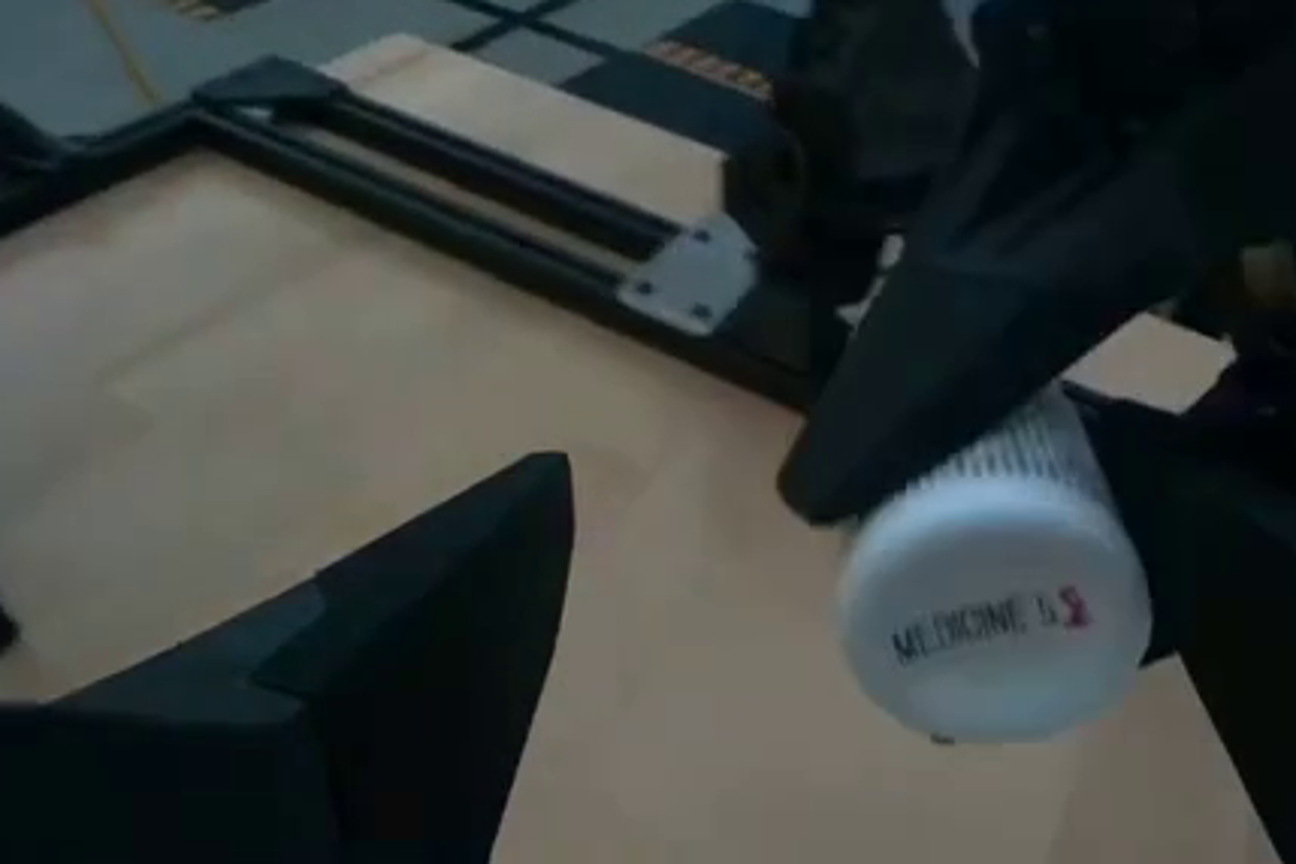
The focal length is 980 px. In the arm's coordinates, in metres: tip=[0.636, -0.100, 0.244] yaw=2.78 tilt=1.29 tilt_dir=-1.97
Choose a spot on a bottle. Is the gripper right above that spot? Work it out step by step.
Bottle: at (992, 596)
Going straight down, the gripper lands at: (860, 499)
Error right in the picture ≈ 0.015 m
Error up in the picture ≈ -0.007 m
Picture right, in the arm's axes = (cos(yaw), sin(yaw)) = (cos(2.78), sin(2.78)) = (-0.935, 0.354)
Picture up, in the arm's axes = (-sin(yaw), cos(yaw)) = (-0.354, -0.935)
Move = error right × picture right + error up × picture up = 0.015 × (-0.935, 0.354) + (-0.007) × (-0.354, -0.935) = (-0.012, 0.012) m
Target = tip + move = (0.636, -0.100) + (-0.012, 0.012) = (0.624, -0.088) m
Distance to move = √((-0.012)² + 0.012²) = 0.017 m
Lined up (within 0.02 m)? 0.017 < 0.02, so yes
